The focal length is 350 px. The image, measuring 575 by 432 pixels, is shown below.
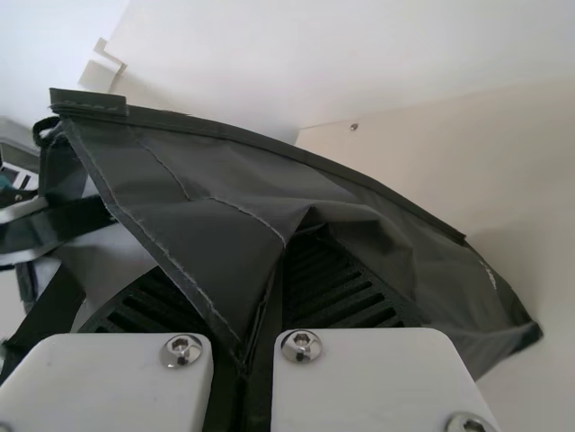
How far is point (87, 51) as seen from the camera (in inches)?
29.62

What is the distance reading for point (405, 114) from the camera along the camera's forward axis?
566mm

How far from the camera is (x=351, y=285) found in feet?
0.289

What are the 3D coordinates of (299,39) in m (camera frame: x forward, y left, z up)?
(0.502, -0.016, 0.252)

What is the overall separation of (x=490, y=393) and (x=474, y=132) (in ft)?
1.022

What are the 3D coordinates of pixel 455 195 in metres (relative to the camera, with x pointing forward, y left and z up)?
(0.447, -0.213, 0.025)

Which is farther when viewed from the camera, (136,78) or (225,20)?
(136,78)

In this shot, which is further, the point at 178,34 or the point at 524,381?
the point at 178,34

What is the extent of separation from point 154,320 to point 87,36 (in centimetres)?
82.5

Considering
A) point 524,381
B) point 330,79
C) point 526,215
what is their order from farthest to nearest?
point 330,79 → point 526,215 → point 524,381

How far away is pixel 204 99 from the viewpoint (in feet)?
2.577

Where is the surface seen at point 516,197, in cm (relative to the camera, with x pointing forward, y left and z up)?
(39.3, -25.6, 2.0)

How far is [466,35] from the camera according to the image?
0.391m

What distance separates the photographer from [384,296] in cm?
8.4

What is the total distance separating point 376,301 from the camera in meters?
0.085

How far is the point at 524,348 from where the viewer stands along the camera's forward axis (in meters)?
0.332

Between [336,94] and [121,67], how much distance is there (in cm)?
50.1

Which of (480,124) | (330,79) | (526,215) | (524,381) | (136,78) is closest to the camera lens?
(524,381)

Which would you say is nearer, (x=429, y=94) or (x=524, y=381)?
(x=524, y=381)

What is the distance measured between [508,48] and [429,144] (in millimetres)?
154

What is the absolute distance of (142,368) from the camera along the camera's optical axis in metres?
0.061
